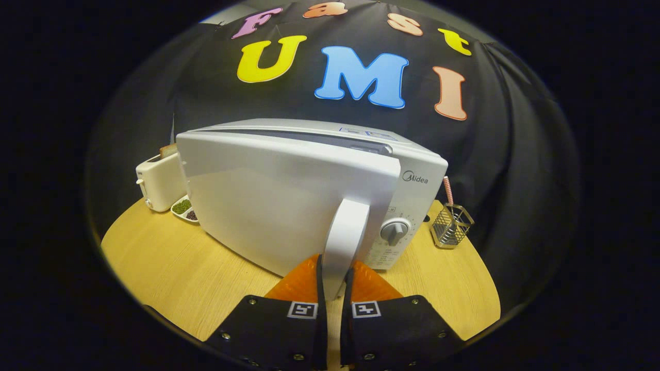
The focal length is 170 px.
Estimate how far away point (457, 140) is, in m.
0.512
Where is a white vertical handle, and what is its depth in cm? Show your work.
Pixel: (346, 237)
Opposite edges: (325, 244), (355, 255)
Span in the image = √((355 - 325)² + (255 - 244)²) = 32 px
Actual span ≈ 2.0 cm
Depth = focal length × actual span / span in the image = 170 × 2.0 / 32 = 10.6 cm
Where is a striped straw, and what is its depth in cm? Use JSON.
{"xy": [448, 190], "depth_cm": 35.8}
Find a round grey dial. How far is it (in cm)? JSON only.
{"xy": [395, 230], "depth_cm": 19.9}
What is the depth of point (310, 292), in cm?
8.1
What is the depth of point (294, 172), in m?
0.114
